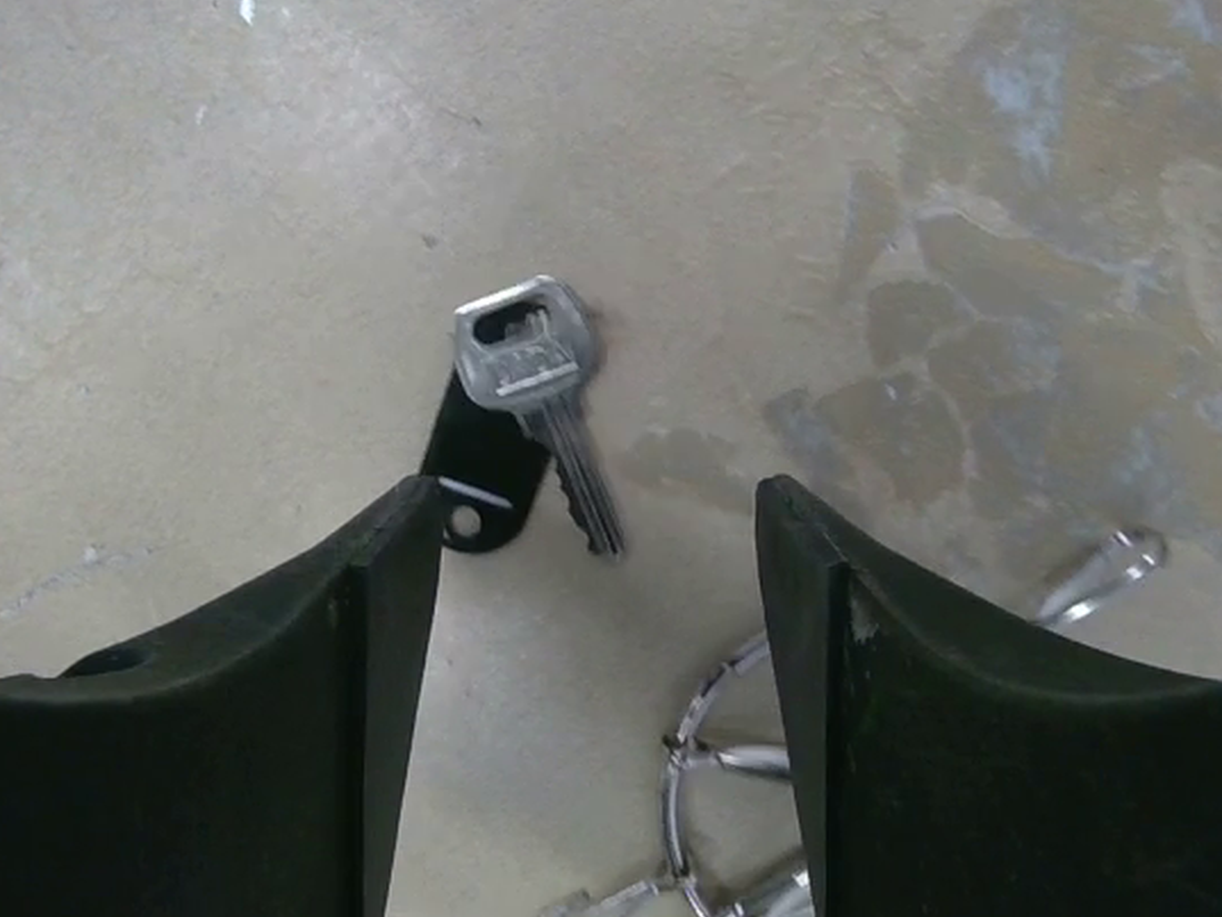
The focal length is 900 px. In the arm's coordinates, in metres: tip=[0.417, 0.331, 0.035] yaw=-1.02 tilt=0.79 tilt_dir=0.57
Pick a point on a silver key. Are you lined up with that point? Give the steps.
Silver key: at (526, 342)
Spot straight below the gripper: (600, 472)
Offset right in the image ~ -0.014 m
Offset up in the image ~ 0.025 m
Image right, in the arm's axes = (cos(yaw), sin(yaw)) = (cos(-1.02), sin(-1.02)) = (0.523, -0.852)
Image up, in the arm's axes = (-sin(yaw), cos(yaw)) = (0.852, 0.523)
Move = offset right * image right + offset up * image up = -0.014 * (0.523, -0.852) + 0.025 * (0.852, 0.523) = (0.014, 0.025) m
Target = tip + move = (0.417, 0.331) + (0.014, 0.025) = (0.431, 0.356) m
Distance to move = sqrt(0.014**2 + 0.025**2) = 0.029 m
Lined up (within 0.02 m)? 0.029 >= 0.02, so no
